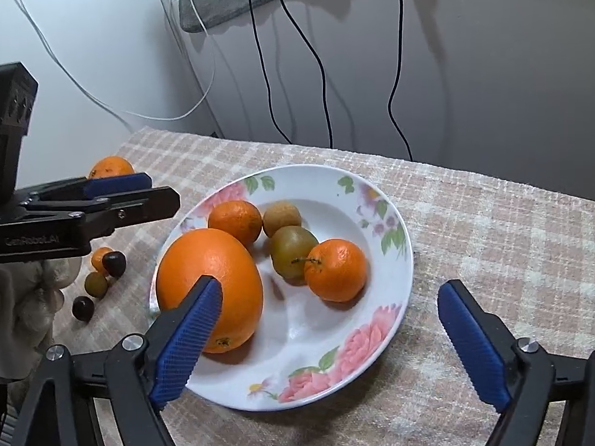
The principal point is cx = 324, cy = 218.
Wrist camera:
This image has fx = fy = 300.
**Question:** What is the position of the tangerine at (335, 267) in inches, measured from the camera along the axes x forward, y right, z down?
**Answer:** (6.5, 0.2, 1.5)

